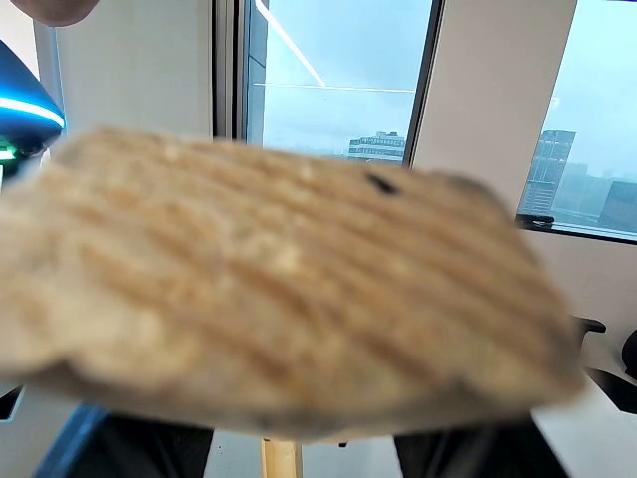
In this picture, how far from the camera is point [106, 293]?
64 millimeters
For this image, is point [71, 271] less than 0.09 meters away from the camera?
Yes
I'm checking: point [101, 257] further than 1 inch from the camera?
Yes
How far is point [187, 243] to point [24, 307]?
35 millimeters
